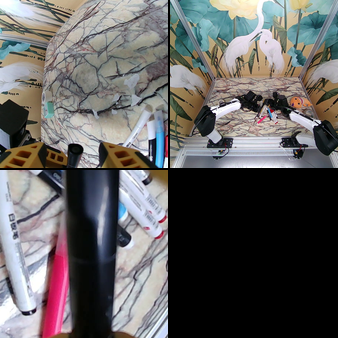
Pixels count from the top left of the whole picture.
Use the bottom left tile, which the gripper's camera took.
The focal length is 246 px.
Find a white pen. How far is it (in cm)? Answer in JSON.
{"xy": [6, 214], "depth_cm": 16.2}
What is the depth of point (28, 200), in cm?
18.6
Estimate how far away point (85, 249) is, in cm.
6.1
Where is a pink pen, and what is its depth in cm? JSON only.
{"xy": [56, 291], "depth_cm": 19.1}
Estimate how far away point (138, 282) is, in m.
0.258
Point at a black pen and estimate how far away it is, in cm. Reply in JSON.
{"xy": [91, 217], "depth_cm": 5.8}
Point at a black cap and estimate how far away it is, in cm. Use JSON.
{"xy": [92, 188], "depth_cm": 5.5}
